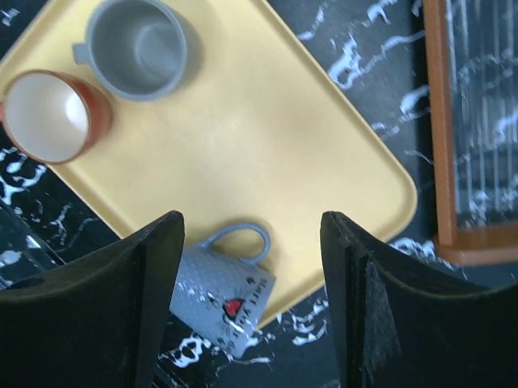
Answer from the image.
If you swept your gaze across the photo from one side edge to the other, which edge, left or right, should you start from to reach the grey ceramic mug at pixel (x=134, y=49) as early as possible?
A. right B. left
B.
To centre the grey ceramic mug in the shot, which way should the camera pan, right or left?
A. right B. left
B.
